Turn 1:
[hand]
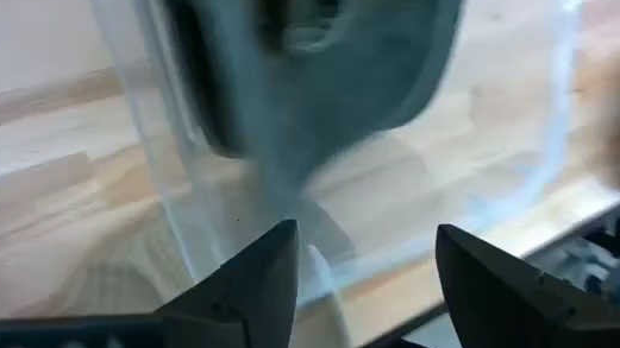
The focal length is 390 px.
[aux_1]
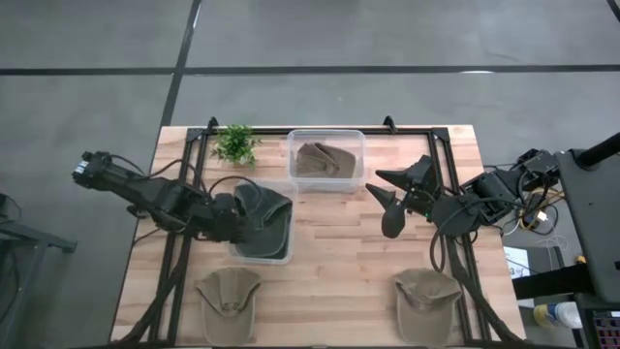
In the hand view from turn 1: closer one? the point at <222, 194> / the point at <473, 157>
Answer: The point at <222, 194>
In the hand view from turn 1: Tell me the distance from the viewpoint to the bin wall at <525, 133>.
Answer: ~40.5 cm
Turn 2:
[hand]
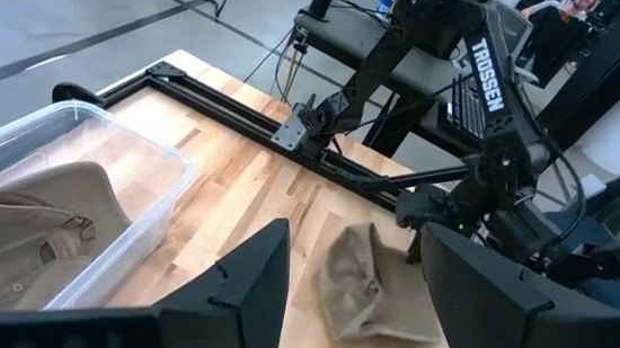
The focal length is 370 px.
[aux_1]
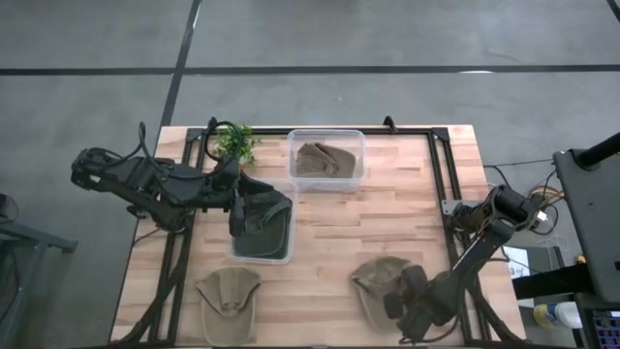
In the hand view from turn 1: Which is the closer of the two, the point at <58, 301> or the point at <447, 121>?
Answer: The point at <58, 301>
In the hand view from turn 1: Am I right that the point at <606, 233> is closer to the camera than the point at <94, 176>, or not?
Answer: No
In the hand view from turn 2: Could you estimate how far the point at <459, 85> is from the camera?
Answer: ~119.8 cm
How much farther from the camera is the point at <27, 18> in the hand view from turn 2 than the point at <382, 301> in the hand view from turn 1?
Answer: 172.1 cm
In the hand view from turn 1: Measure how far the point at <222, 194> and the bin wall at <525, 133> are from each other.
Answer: ~32.6 cm
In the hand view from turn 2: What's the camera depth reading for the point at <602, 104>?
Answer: ~54.7 cm
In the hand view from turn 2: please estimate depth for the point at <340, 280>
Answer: ~60.6 cm
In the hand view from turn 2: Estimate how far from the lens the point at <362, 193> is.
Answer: ~79.5 cm
